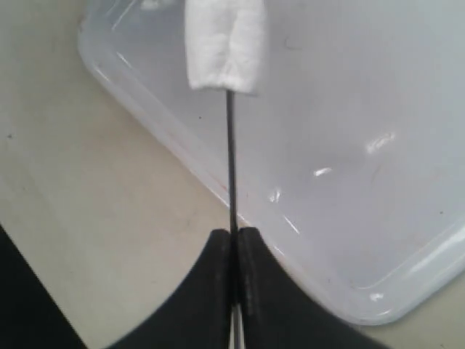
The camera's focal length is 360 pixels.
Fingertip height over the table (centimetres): 11
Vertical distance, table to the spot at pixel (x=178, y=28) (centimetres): 0
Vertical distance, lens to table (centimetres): 22
